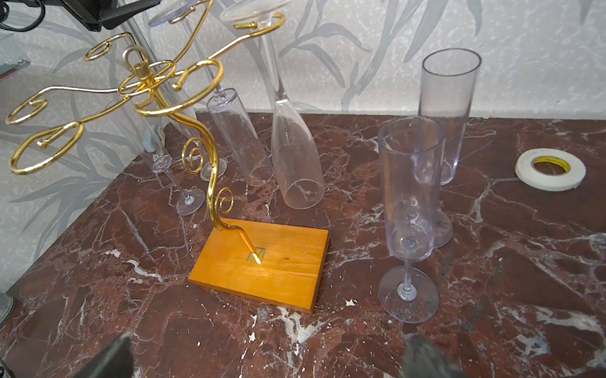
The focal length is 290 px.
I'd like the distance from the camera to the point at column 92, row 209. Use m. 0.682 meters
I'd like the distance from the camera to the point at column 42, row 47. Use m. 0.610 meters
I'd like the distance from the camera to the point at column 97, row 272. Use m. 0.542 meters
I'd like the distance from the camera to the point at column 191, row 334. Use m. 0.420 meters
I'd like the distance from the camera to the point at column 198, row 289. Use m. 0.469 meters
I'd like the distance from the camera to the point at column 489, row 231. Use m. 0.435 meters
